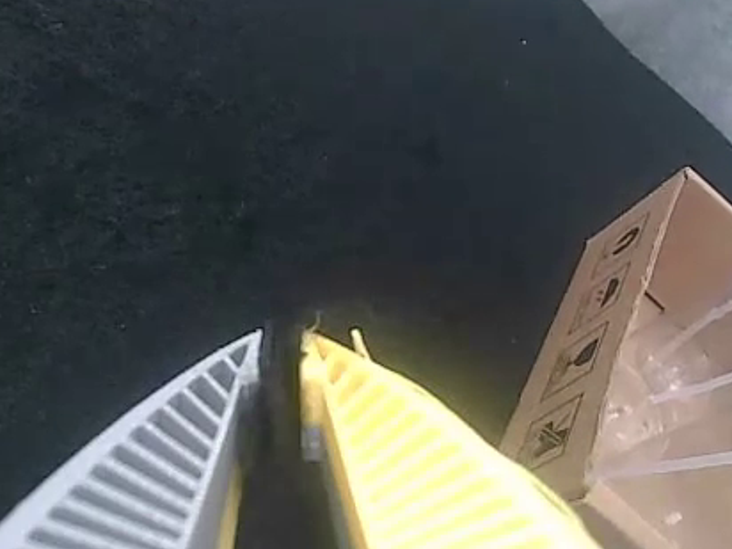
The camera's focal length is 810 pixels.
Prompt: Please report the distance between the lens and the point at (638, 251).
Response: 27.2 centimetres

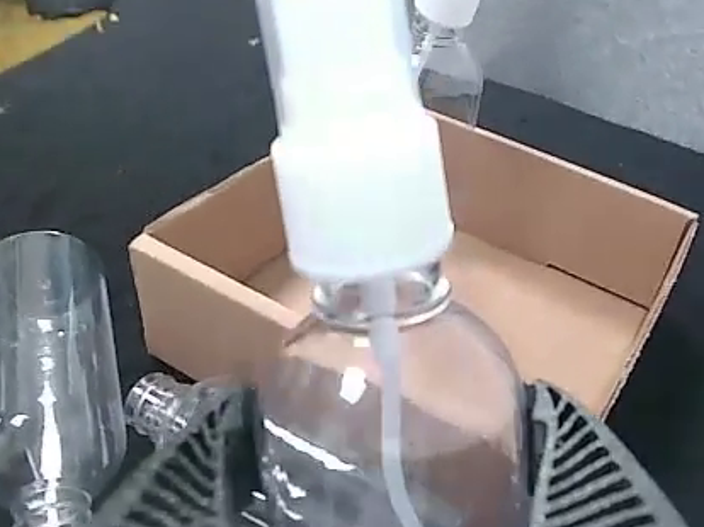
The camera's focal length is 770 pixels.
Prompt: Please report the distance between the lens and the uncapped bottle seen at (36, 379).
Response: 23.7 centimetres

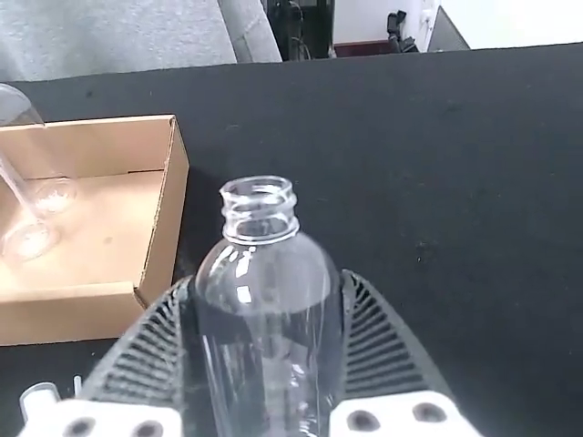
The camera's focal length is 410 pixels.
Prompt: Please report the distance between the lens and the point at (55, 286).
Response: 27.2 centimetres

